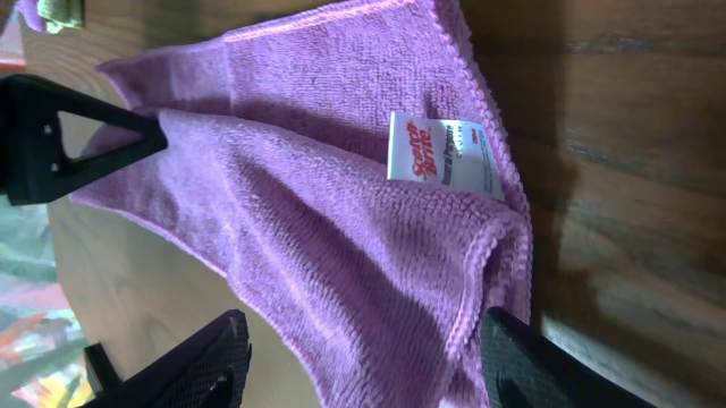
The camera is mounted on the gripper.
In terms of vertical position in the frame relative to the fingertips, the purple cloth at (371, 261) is further up.
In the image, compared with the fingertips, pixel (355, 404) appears lower.
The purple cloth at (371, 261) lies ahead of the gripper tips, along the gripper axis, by 3.0 cm.
